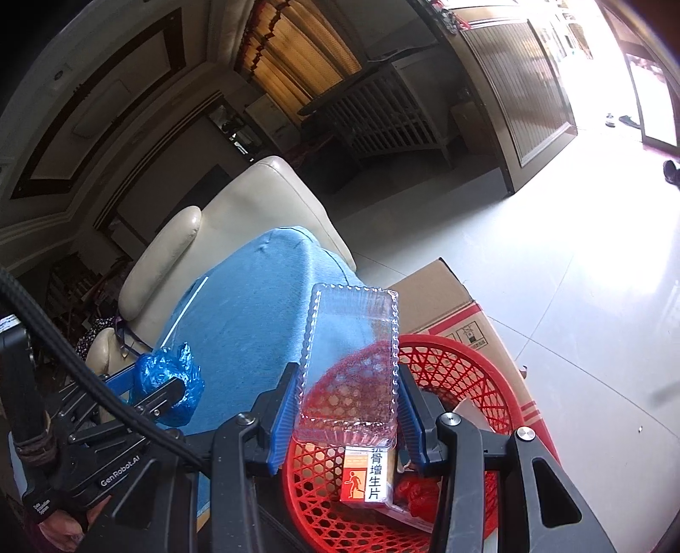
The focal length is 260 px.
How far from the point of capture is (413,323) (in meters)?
0.441

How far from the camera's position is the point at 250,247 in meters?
0.694

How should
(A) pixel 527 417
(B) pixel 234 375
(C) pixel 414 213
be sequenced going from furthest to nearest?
(C) pixel 414 213
(B) pixel 234 375
(A) pixel 527 417

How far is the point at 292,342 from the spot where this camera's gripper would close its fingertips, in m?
0.175

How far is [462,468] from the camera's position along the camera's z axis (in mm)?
53

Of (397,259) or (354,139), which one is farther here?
(354,139)

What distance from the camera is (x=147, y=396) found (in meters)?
0.138

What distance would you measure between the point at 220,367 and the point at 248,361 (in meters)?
0.079

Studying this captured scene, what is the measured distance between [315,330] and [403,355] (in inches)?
7.15

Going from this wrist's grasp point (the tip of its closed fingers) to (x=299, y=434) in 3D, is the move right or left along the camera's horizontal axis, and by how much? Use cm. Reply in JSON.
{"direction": "left", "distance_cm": 2.0}

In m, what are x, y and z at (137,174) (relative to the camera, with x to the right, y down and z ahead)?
(-3.683, -2.239, 3.151)

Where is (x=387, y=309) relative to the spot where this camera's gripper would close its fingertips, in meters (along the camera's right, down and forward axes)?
(0.019, -0.032, -0.007)

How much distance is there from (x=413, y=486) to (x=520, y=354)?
63.1cm

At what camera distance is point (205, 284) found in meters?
0.796

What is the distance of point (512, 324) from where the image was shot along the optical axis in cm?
72.5

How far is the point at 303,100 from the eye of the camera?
3036 millimetres

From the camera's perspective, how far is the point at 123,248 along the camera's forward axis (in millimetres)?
3507

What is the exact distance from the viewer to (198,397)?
0.623ft

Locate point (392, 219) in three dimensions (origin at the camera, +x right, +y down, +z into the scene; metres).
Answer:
(0.304, -0.511, 1.596)

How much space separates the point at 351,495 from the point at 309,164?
275.1 cm

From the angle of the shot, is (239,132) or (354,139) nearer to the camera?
(354,139)

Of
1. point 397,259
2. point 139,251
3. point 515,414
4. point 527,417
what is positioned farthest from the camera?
point 139,251

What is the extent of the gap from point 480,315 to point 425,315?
99 mm

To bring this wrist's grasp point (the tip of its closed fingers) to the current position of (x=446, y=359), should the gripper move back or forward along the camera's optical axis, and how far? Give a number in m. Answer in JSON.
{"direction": "forward", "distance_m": 0.115}

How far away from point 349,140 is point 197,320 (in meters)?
2.345

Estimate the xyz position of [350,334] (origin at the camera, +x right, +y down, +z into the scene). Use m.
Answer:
(0.003, 0.015, 0.116)

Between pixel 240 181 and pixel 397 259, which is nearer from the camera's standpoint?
pixel 240 181
